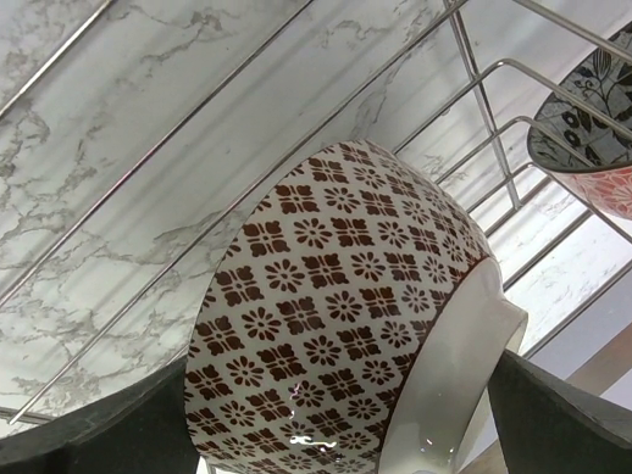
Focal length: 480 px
Q1. If this photo were flipped left-to-right, on which side would the rack at pixel (450, 16) appear, left or right?
A1. Left

Q2. If the photo were rotated 180 degrees, which side would the rack at pixel (450, 16) end up on, right or left?
A2. Left

